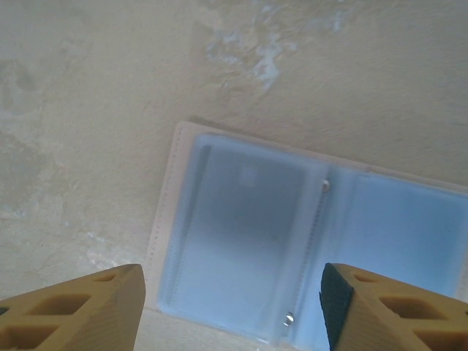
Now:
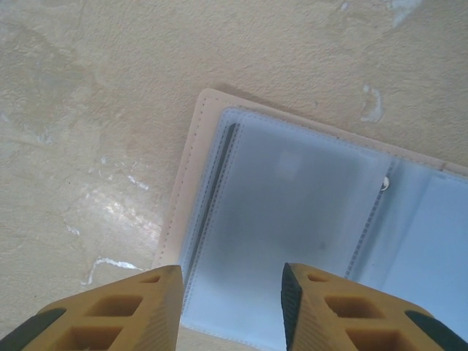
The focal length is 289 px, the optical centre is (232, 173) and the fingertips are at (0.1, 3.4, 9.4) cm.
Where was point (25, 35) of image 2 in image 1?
[1, 138]
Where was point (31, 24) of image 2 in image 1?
[5, 129]
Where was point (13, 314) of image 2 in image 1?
out of view
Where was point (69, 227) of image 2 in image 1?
[45, 282]
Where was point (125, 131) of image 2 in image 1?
[81, 198]
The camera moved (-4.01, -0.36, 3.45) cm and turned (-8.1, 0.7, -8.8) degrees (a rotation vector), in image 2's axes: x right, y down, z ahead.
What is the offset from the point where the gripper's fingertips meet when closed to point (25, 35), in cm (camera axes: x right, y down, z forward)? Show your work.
Match in image 1: (1, 138)
Lens distortion: small
Without the rotation = (1, 138) rotated by (8.1, -0.7, 8.8) degrees = (-2, 58)
Parallax in x = -2 − 25 = -27 px
Pixels from centre = -2 − 232 = -234 px
Depth = (focal length × move right − pixels from centre × move ahead) / parallax = (289 × (-4.01) − (-234) × 3.45) / (-27) = (-1158.89 − (-807.3)) / (-27) = -351.59 / (-27) = 13.0 cm
Right of the camera = (x − centre x) × depth / focal length = (25 − 232) × 13.0 / 289 = -9.3 cm
Down from the camera = (y − centre y) × depth / focal length = (35 − 173) × 13.0 / 289 = -6.2 cm
Offset = (right, down, depth) − fingertips = (-9.3, -6.2, 13.0) − (0.1, 3.4, 9.4) = (-9.4, -9.6, 3.6) cm
Is that point where the fingertips would close? no
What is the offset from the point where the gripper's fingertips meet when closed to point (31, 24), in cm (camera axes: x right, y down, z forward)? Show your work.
Match in image 1: (5, 129)
Lens distortion: small
Without the rotation = (5, 129) rotated by (8.1, -0.7, 8.8) degrees = (3, 49)
Parallax in x = 3 − 31 = -28 px
Pixels from centre = 3 − 232 = -229 px
Depth = (focal length × move right − pixels from centre × move ahead) / parallax = (289 × (-4.01) − (-229) × 3.45) / (-28) = (-1158.89 − (-790.05)) / (-28) = -368.84 / (-28) = 13.2 cm
Right of the camera ≈ -9.3 cm
Down from the camera ≈ -6.9 cm
Offset = (right, down, depth) − fingertips = (-9.3, -6.9, 13.2) − (0.1, 3.4, 9.4) = (-9.4, -10.3, 3.8) cm
Is that point where the fingertips would close? no
